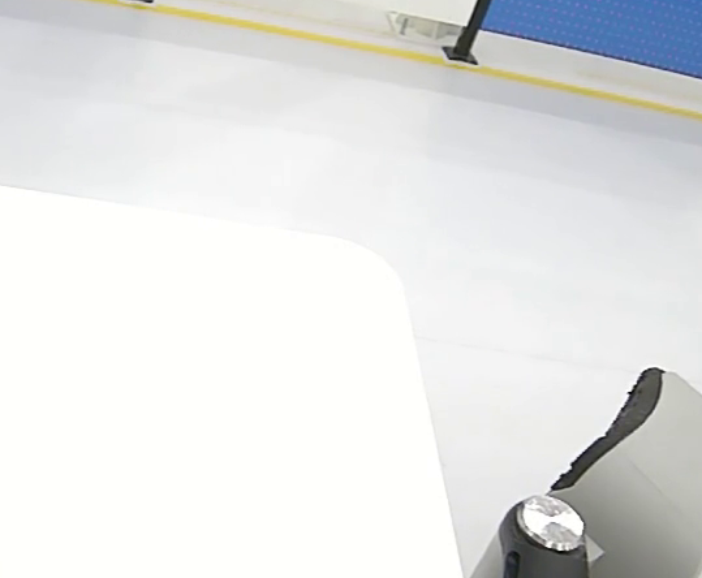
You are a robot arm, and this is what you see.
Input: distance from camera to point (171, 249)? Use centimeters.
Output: 41.6 centimeters
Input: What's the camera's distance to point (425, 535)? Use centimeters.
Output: 30.6 centimeters
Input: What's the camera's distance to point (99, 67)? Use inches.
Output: 80.5 inches
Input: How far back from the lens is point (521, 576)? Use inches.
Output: 3.2 inches
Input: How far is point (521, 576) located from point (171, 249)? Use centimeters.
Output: 37.1 centimeters
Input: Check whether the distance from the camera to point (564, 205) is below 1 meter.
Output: no
